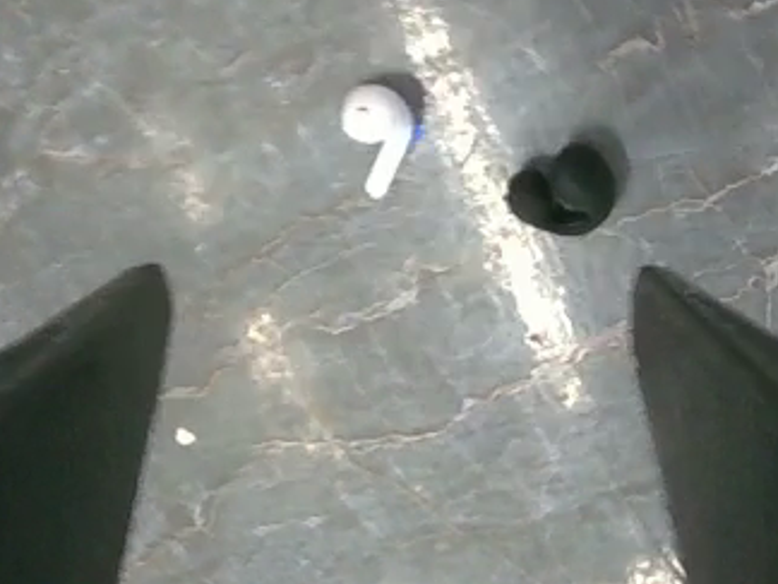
Robot, is the white earbud at [375, 116] under 8 in from your finger tips? Yes.
